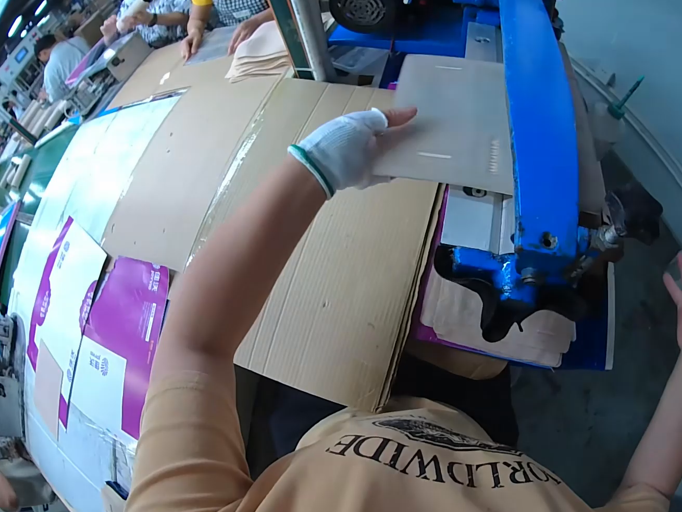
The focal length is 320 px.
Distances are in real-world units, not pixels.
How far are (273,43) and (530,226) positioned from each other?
77.0 cm

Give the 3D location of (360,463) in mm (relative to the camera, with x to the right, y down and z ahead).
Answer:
(9, 133, 176)

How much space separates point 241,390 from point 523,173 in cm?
69.8

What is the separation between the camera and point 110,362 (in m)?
0.50

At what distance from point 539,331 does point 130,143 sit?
1.05 metres

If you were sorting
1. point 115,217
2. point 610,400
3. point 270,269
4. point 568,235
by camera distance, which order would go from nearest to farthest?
1. point 568,235
2. point 270,269
3. point 115,217
4. point 610,400

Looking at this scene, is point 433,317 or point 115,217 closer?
point 433,317

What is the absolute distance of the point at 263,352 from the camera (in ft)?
1.45

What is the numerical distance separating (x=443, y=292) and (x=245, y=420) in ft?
1.62

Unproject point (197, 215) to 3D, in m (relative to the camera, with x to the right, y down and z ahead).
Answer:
(-0.275, -0.080, 0.569)

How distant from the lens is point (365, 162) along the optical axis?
29.4 cm

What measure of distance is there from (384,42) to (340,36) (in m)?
0.10

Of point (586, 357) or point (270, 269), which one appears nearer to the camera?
point (270, 269)

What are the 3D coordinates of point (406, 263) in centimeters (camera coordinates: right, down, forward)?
(9.0, 1.0, 44.0)

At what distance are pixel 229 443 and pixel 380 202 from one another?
38.6 centimetres

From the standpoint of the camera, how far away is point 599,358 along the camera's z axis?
0.38 metres

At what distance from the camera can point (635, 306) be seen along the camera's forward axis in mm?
1060

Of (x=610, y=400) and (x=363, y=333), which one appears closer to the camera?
(x=363, y=333)

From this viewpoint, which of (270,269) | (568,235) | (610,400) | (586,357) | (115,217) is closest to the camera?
(568,235)

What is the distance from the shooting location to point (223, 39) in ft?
2.82

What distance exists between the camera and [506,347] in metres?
0.38

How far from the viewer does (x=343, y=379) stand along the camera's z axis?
0.41 m

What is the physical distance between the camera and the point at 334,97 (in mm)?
584
